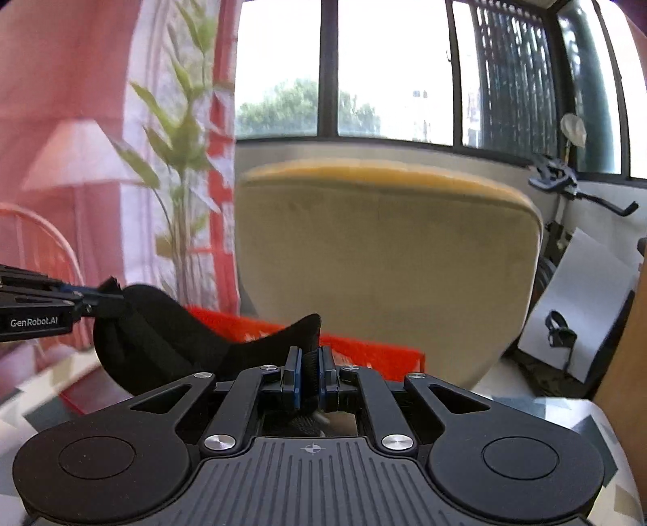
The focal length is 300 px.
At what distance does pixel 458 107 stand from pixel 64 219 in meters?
1.819

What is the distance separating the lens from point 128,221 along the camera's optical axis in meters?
0.551

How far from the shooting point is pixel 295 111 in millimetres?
1589

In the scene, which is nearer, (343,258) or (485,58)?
(343,258)

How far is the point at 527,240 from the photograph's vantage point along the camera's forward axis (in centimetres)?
27.7

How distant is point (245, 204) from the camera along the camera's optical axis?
37.7cm

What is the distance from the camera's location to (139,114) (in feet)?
1.621

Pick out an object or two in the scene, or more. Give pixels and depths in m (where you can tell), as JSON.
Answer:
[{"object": "exercise bike", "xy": [565, 179]}, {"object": "mask", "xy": [169, 340]}, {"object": "patterned table", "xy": [565, 409]}, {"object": "red box", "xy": [364, 353], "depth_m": 0.323}, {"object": "tall green plant", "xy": [182, 161], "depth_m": 0.652}]

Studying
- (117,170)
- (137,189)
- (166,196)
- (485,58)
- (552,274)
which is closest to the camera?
(117,170)

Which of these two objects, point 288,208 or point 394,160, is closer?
point 288,208

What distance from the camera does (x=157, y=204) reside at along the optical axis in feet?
2.016

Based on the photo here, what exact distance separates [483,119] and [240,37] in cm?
161.9

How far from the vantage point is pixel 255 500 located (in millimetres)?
41

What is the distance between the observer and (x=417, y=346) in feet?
1.305

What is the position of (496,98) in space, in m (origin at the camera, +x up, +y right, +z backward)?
(1.085, 1.106, -1.277)

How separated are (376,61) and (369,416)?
6.217ft

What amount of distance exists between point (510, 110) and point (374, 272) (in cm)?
176.9

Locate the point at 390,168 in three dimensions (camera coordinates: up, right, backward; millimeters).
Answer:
(120, 86, -295)
